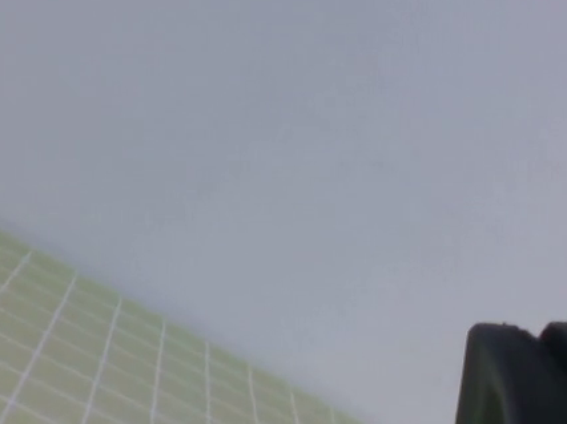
- Tell me which of the point at [421, 125] and the point at [16, 346] sits nearer to the lens.
= point at [16, 346]
- How far would I have to move to get from the point at [507, 13] to the point at [253, 209] in a straight line in centimetres? Leave out the unit.
= 27.2
- What is the Euclidean distance between the point at [421, 125] and the point at [16, 346] in centimetres? Leave out the unit.
= 39.0
- How much distance separates the camera from the point at [253, 209] in centimetres? Leave out the unit.
= 72.7
- What is the Euclidean distance between the point at [115, 319] and the point at [262, 197] in centimetres? Leave out the unit.
= 16.9
- What distance separates the point at [507, 13] from the camera in centimetres? Leave out the unit.
= 69.8
- What depth does the camera see the point at [482, 177] at in centimetres? Leave out the unit.
= 74.5
- At what distance from the camera does the point at [262, 197] appear in centimetres? Leave out the unit.
= 72.4
